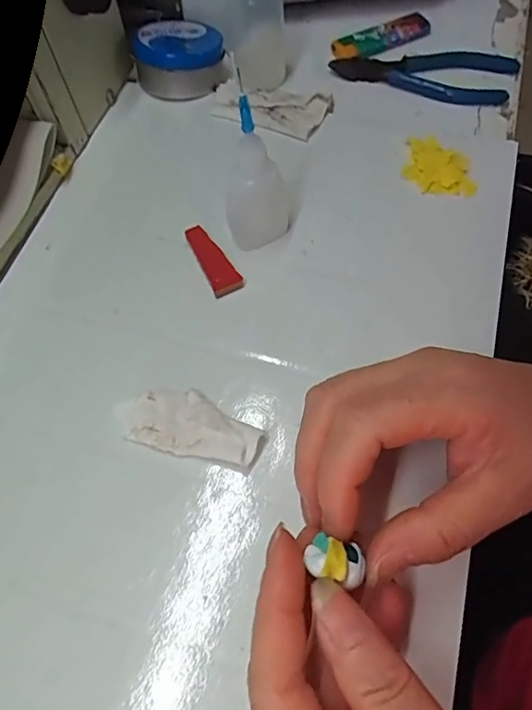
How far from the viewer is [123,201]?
335 millimetres

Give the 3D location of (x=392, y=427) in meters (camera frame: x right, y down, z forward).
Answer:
(0.043, 0.024, 0.174)

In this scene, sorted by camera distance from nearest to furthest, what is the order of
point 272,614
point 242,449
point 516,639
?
point 272,614
point 242,449
point 516,639

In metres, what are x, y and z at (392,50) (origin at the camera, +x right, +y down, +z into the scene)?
(0.095, -0.227, 0.385)

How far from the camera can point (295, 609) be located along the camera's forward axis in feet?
0.520

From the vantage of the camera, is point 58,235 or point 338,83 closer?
point 58,235

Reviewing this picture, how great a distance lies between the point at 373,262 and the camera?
301mm

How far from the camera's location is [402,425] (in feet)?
0.570

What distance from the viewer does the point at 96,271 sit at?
1.000ft

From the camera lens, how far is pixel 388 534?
17.8cm

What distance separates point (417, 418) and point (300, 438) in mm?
48

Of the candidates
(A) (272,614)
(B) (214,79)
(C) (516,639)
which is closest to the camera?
(A) (272,614)

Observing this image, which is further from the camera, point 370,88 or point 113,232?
point 370,88

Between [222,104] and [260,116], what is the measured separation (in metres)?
0.030

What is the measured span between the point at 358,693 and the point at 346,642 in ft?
0.044

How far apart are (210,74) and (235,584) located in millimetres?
336

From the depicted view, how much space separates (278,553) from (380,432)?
0.052 meters

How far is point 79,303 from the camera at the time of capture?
0.294 m

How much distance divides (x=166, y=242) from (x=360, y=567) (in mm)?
215

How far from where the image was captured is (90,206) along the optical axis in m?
0.332

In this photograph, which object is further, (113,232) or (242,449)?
(113,232)

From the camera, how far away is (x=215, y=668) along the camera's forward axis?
0.207m

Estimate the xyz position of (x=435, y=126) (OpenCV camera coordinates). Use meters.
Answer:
(0.115, -0.156, 0.351)
